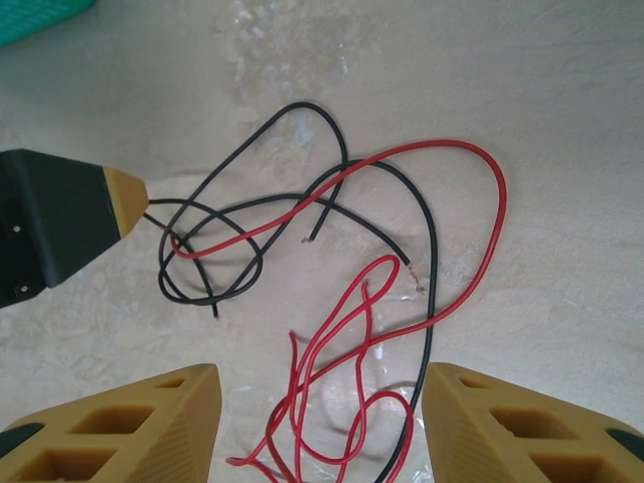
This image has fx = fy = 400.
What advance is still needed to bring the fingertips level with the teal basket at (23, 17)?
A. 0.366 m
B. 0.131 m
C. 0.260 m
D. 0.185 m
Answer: C
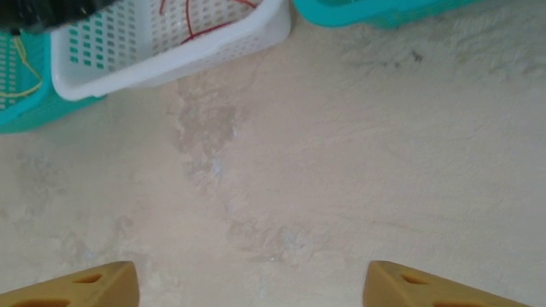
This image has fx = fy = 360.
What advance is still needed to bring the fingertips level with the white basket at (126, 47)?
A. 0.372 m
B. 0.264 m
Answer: A
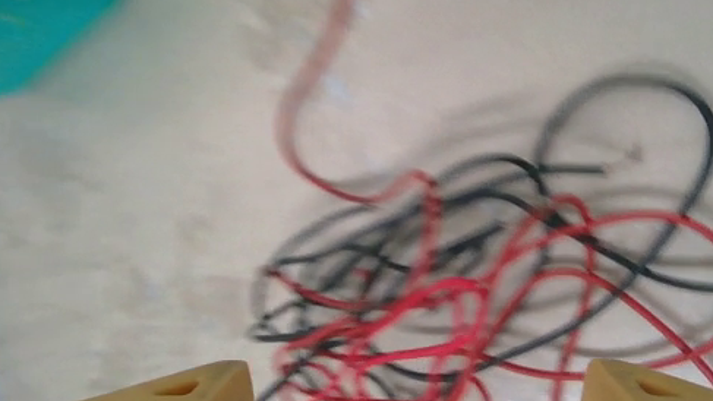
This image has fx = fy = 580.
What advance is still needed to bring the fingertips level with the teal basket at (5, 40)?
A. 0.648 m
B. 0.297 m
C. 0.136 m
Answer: B
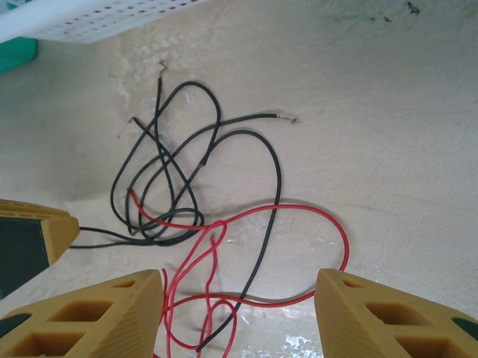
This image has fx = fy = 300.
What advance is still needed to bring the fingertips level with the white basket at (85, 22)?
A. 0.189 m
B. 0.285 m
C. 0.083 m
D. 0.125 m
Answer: A
